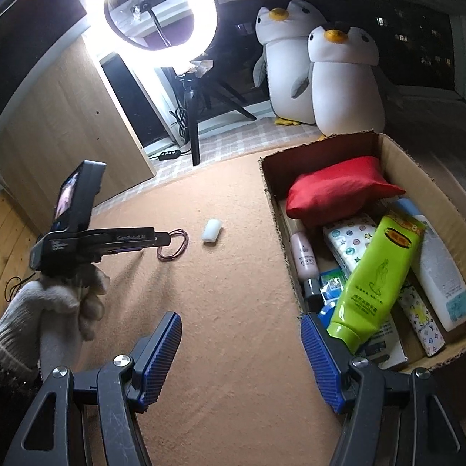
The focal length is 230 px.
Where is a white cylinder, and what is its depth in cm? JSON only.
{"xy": [212, 231], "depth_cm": 29.1}
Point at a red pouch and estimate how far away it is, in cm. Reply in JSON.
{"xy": [339, 189], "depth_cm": 19.1}
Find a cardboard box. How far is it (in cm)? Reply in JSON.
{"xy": [406, 167], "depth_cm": 19.3}
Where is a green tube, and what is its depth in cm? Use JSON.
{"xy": [376, 274], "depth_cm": 15.4}
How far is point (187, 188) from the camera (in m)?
0.386
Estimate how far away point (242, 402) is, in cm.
17.9
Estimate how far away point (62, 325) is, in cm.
16.5
